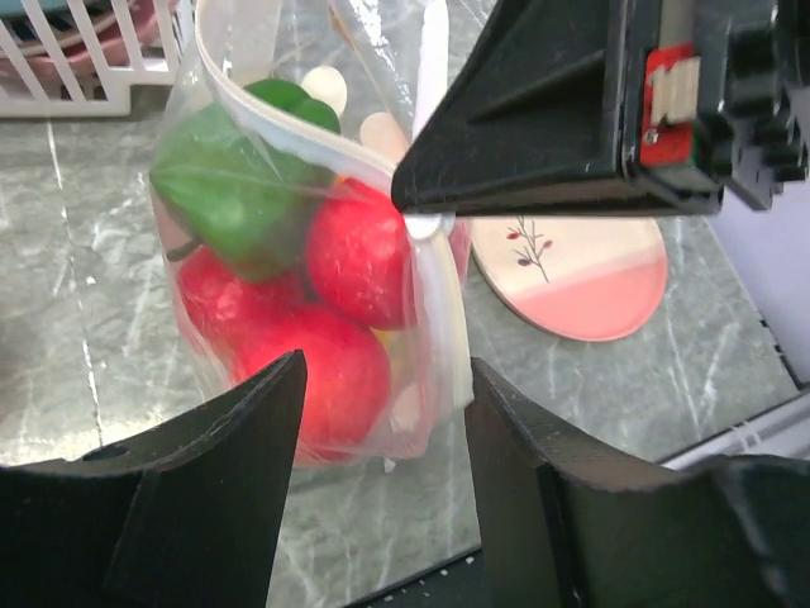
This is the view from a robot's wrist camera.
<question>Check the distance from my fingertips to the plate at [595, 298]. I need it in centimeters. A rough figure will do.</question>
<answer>35 centimeters</answer>
